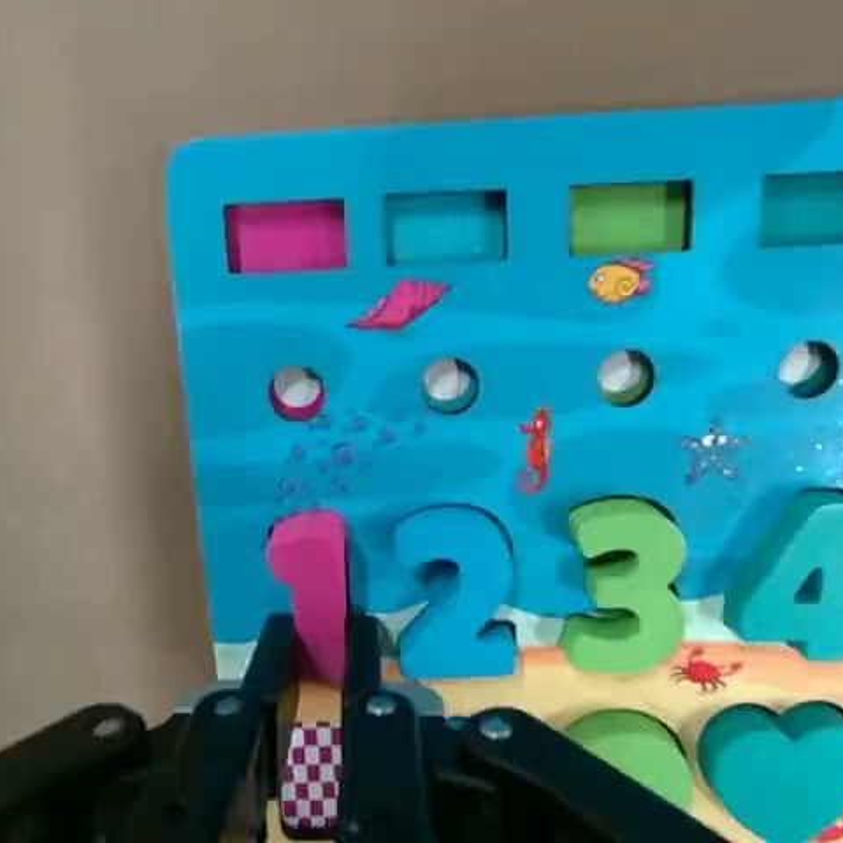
Looking at this frame, how far are the fingertips from the toy board at (x=555, y=390) in centimetres? Tell me briefly. Around 7.8 centimeters, I'd say.
